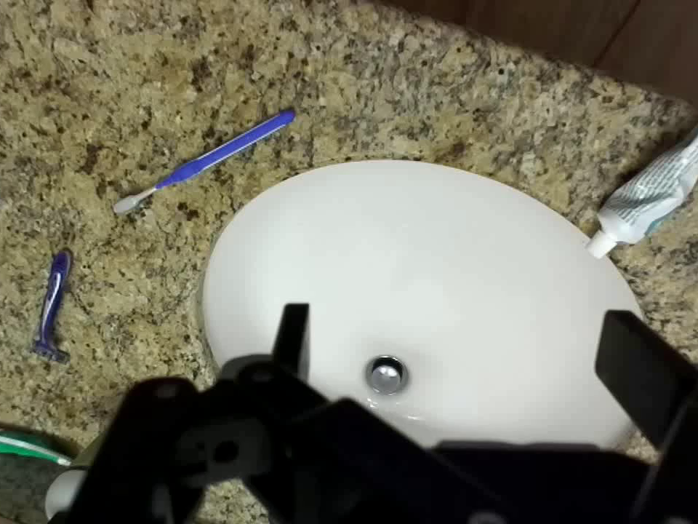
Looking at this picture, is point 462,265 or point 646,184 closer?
point 646,184

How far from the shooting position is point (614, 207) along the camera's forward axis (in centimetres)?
39.6

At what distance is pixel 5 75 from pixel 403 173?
1.170 ft

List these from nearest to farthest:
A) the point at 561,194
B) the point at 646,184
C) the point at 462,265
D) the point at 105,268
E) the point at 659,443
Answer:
the point at 659,443, the point at 646,184, the point at 561,194, the point at 462,265, the point at 105,268

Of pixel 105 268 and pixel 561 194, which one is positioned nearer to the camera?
pixel 561 194

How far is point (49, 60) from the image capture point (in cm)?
46.0

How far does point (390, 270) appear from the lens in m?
0.48

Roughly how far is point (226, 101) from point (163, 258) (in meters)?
0.16

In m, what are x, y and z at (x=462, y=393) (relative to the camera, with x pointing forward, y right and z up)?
(0.546, 0.116, -0.135)

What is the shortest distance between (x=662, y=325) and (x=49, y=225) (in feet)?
1.83

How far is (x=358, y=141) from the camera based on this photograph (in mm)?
433

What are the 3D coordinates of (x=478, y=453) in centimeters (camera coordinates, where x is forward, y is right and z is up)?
(9.6, 2.3, -3.4)

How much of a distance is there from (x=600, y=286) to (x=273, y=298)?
0.969 ft

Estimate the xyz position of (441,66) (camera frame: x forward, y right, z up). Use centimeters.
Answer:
(40.1, 7.0, 14.7)

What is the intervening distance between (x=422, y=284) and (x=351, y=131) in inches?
5.96

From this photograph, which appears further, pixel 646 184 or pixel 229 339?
pixel 229 339

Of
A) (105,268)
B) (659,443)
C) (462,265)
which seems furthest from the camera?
(105,268)

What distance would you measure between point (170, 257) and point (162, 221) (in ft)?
0.11

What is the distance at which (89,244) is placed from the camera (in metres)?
0.52

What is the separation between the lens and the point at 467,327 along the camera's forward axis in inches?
19.63

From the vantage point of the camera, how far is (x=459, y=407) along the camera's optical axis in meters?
0.55

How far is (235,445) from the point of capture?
0.370 ft

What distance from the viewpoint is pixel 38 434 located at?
62.9cm
